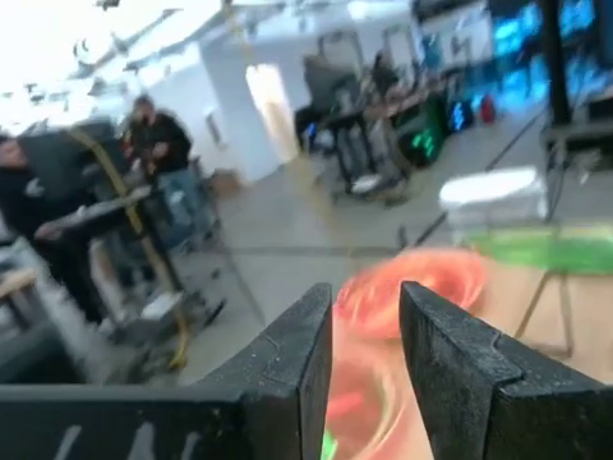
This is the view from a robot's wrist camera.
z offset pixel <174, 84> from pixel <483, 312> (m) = 5.04
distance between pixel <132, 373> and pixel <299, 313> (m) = 2.62
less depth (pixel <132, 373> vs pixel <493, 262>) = pixel <493, 262>
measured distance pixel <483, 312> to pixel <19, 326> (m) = 2.42
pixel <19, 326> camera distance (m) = 2.14
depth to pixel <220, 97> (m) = 5.77
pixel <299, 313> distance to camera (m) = 0.08
